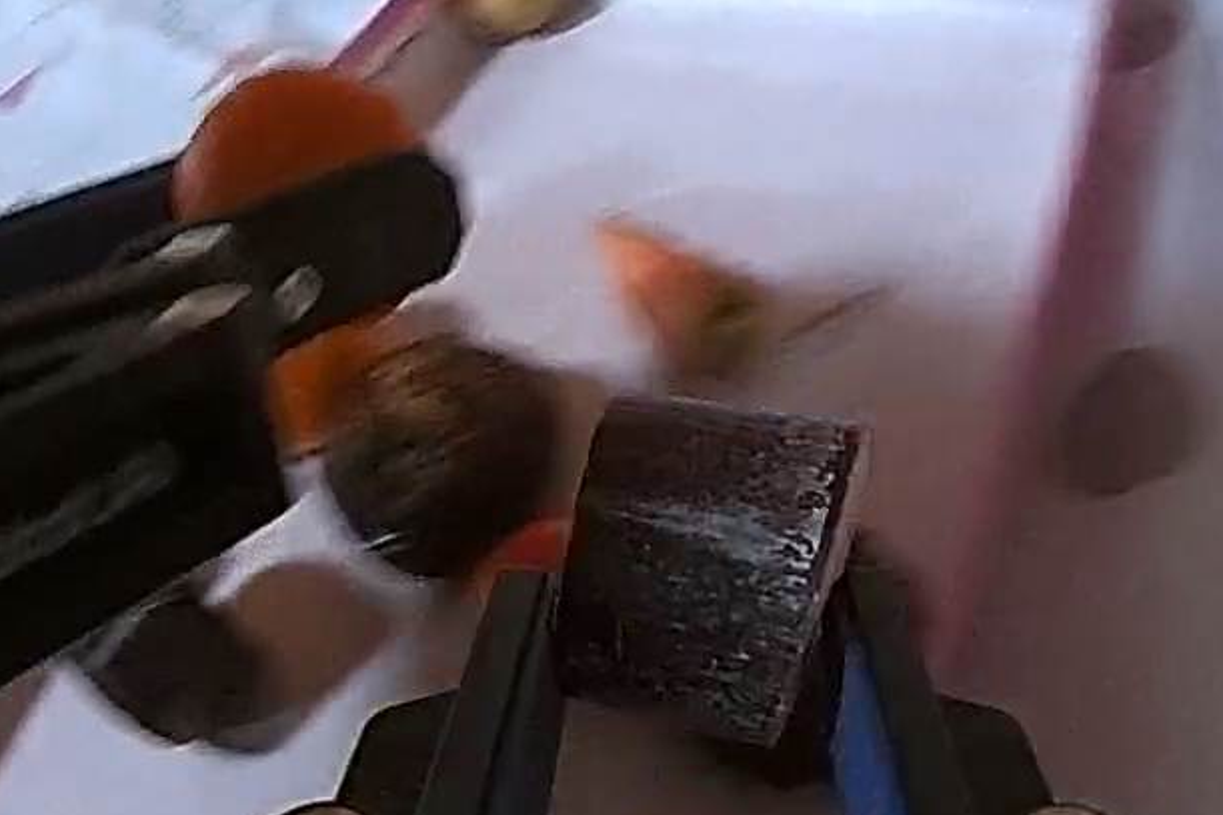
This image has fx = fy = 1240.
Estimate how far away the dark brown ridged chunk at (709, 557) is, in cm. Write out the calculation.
True span ≈ 3.1 cm
Opposite edges: (685, 727), (730, 410)
Span in the image = sqrt((730 - 685)^2 + (727 - 410)^2) = 320 px
Distance = focal length * true span / span in the image = 1240 * 3.1 / 320 = 12.0 cm
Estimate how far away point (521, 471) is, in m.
0.217
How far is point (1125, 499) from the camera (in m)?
0.194
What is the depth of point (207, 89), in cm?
38.7
